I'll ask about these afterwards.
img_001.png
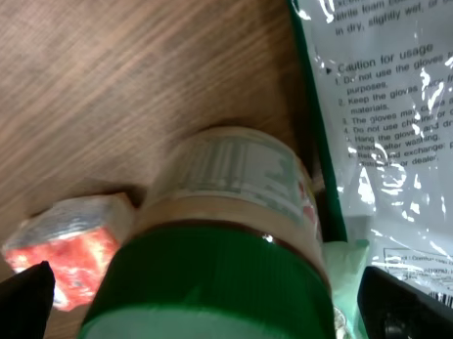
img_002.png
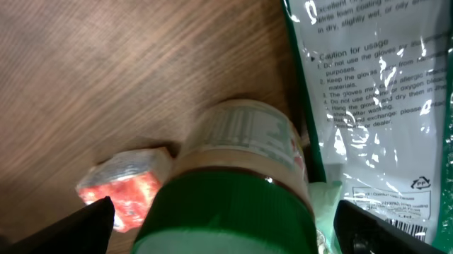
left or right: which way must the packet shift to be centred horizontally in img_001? left
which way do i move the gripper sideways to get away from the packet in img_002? left
